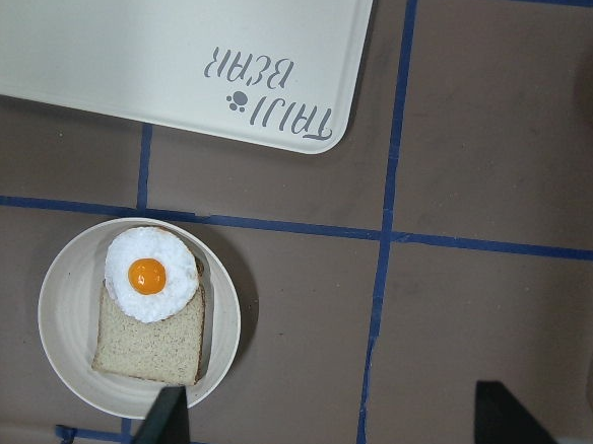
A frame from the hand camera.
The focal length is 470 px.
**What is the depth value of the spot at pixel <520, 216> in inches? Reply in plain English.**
Roughly 18.0 inches from the viewpoint.

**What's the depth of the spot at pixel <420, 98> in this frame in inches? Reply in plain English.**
About 17.8 inches from the camera.

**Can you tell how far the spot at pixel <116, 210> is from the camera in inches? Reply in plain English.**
About 18.7 inches.

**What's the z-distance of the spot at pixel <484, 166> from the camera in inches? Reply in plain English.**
17.9 inches or so.

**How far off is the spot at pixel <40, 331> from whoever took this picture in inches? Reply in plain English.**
Roughly 18.0 inches.

